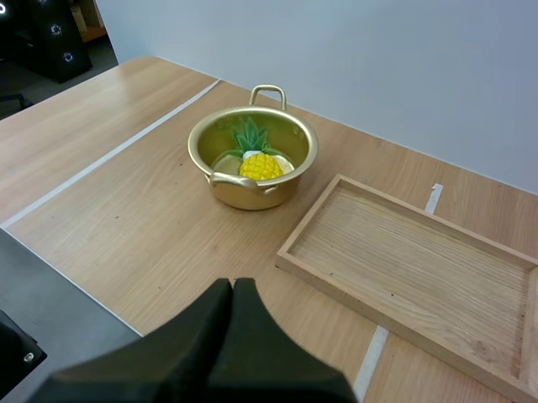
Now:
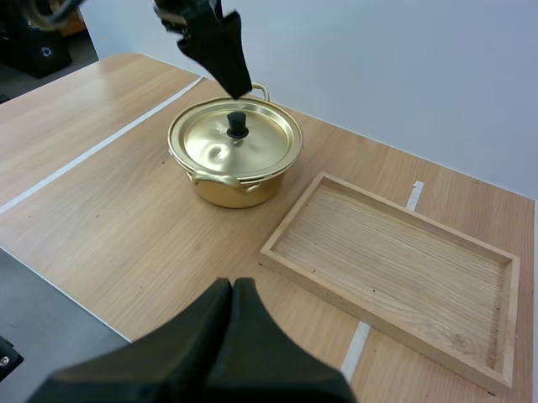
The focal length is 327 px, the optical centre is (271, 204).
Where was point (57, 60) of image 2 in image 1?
[78, 65]
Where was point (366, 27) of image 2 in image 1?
[385, 28]
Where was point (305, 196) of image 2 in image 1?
[322, 198]
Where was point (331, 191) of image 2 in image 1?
[348, 193]
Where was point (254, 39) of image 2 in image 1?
[271, 41]
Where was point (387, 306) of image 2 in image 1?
[406, 310]
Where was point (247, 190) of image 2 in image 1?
[264, 192]
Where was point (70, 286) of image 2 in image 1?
[91, 286]
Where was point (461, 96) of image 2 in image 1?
[483, 96]
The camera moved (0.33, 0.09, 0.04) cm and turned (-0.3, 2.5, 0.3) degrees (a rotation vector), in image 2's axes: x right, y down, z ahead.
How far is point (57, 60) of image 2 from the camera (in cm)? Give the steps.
Same point in image 1: (78, 65)
Lens distortion: small
With the camera's turn undone = (78, 65) rotated by (0.3, -2.5, -0.3) degrees = (57, 60)
Parallax in x = 57 − 57 = 0 px, too small to triangulate
Depth ≈ 199.3 cm
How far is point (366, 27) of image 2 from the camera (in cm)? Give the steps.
Same point in image 1: (385, 28)
Lens distortion: small
With the camera's turn undone = (385, 28) rotated by (0.3, -2.5, -0.3) degrees = (369, 28)
Parallax in x = 369 − 366 = 3 px, too small to triangulate
Depth ≈ 44.1 cm
